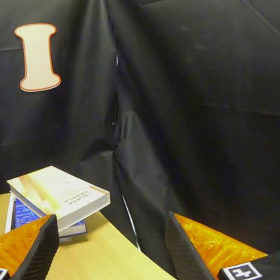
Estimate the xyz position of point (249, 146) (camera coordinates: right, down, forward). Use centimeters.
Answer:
(28.3, 2.4, 50.9)

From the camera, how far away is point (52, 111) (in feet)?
2.501

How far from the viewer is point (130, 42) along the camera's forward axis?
2.363 ft

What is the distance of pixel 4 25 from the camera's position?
1.795 ft

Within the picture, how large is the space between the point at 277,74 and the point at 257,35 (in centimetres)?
11.7

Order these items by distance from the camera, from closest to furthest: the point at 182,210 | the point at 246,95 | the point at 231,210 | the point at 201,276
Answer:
1. the point at 201,276
2. the point at 246,95
3. the point at 231,210
4. the point at 182,210

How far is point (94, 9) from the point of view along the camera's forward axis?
2.535ft

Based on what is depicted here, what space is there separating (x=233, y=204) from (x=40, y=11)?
1.004m

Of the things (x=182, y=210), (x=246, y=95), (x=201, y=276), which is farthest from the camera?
(x=182, y=210)

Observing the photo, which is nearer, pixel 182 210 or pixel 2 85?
pixel 2 85

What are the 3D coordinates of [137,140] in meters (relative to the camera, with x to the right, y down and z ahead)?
(-0.009, 0.002, 0.848)

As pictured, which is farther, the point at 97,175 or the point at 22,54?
the point at 97,175

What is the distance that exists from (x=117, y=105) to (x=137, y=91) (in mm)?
130

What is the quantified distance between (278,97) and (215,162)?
27.2 cm

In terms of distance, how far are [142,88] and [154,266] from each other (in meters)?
0.623

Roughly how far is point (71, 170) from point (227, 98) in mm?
661

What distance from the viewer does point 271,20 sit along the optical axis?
0.373 meters

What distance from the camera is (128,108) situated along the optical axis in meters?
0.853

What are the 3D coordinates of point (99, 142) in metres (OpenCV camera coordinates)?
(-0.164, 0.012, 0.870)

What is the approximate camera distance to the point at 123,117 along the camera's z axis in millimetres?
869

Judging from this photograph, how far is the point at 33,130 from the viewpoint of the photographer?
0.717 m

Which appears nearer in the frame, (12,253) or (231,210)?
(12,253)

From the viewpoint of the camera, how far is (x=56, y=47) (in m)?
0.714
